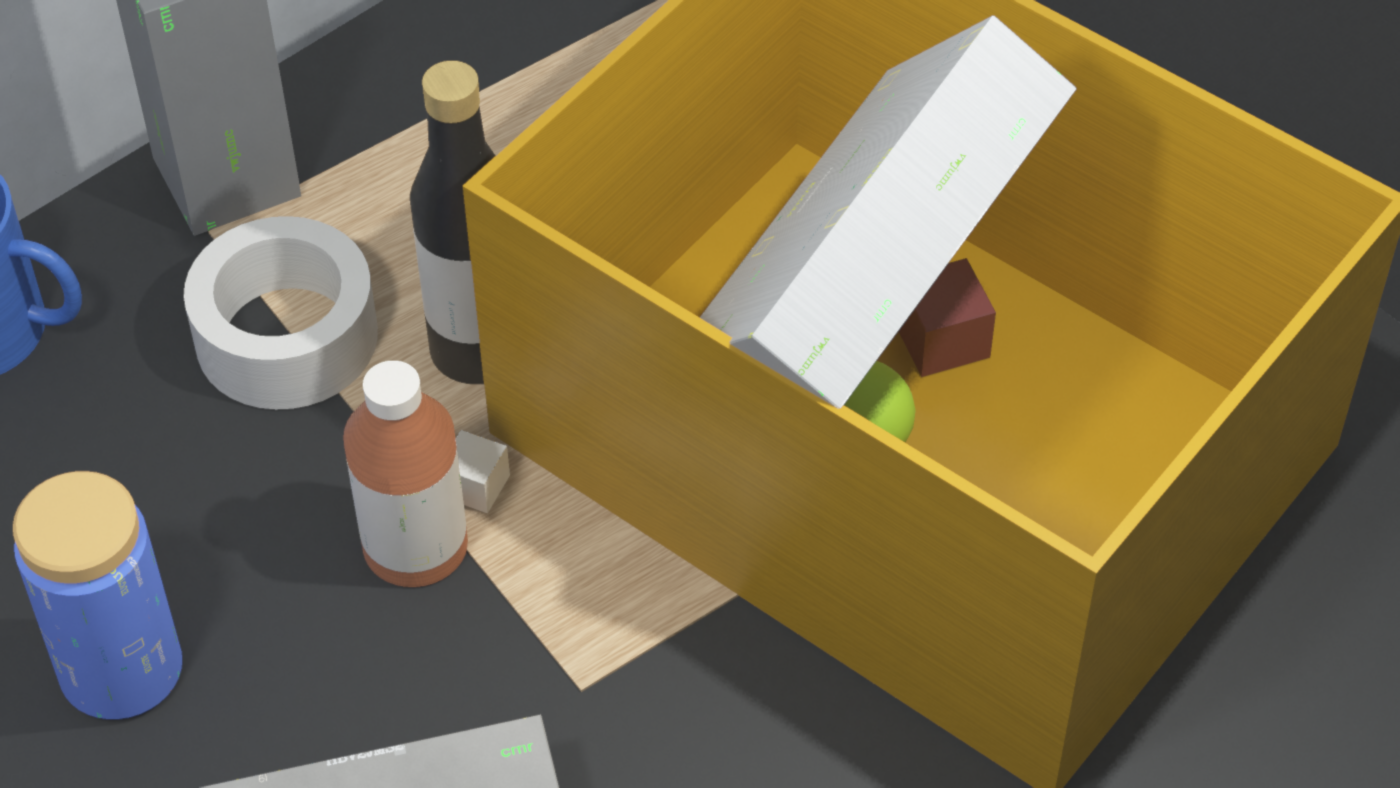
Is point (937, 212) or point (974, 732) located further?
point (974, 732)

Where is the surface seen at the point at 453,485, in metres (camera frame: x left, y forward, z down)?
(0.136, 1.568, 0.051)

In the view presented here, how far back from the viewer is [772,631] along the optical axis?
159.8 centimetres

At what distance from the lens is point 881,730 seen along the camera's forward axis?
61.39 inches

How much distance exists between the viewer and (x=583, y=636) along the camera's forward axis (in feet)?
5.231

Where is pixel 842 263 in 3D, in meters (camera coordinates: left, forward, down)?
(-0.071, 1.421, -0.065)

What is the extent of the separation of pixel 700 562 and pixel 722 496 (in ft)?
0.263

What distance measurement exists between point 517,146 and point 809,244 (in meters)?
0.182

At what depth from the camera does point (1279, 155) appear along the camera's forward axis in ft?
5.021

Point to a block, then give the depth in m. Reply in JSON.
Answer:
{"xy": [950, 322], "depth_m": 1.669}

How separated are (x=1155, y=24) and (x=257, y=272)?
5.308 ft

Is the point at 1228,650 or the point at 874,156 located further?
the point at 1228,650

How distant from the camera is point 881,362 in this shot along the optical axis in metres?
1.708

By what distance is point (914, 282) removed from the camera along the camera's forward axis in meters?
1.431

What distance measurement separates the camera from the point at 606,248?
1668 millimetres

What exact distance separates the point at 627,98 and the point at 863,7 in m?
0.173

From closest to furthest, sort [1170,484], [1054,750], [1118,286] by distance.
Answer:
[1170,484] < [1054,750] < [1118,286]

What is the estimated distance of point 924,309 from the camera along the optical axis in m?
1.675
